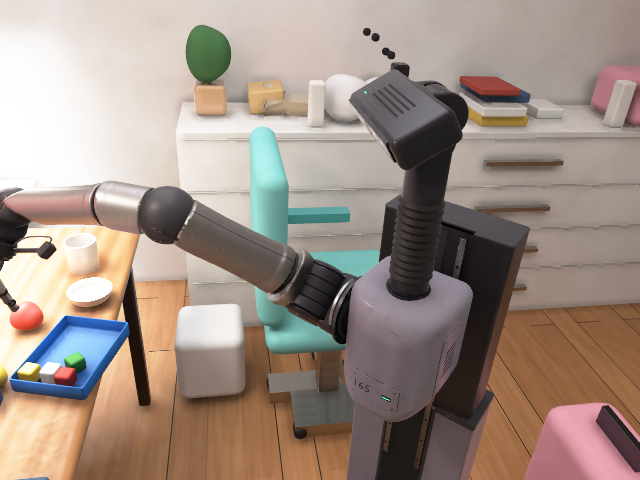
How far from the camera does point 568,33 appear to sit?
250.0 centimetres

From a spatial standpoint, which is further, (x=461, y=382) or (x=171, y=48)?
(x=171, y=48)

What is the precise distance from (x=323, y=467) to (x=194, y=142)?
1.28 m

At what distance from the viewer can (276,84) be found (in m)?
2.28

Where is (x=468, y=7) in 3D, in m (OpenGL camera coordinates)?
(0.664, 1.039, -2.368)

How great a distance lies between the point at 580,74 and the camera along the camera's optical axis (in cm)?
261.2

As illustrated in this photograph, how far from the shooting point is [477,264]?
866 millimetres

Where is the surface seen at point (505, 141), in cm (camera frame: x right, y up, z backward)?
(78.6, 41.7, -224.5)

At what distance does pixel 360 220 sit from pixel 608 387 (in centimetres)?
128.5

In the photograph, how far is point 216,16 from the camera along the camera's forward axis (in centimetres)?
222.1

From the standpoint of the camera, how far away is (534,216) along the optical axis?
246.1cm

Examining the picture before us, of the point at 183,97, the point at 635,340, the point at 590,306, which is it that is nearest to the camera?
the point at 183,97

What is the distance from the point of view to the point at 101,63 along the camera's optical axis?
223.9cm

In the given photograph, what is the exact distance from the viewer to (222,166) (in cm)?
209.8

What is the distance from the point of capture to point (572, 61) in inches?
101.26

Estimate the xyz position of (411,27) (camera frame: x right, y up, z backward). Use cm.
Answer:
(41.0, 95.1, -237.1)

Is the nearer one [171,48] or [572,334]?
[171,48]

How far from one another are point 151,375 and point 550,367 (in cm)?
174.0

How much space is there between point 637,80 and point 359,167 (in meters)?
1.29

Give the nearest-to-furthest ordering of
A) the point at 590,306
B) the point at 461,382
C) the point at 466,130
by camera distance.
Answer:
the point at 461,382, the point at 466,130, the point at 590,306

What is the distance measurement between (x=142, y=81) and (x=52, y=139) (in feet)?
1.60

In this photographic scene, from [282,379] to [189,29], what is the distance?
4.938 feet

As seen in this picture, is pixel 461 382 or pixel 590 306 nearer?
pixel 461 382
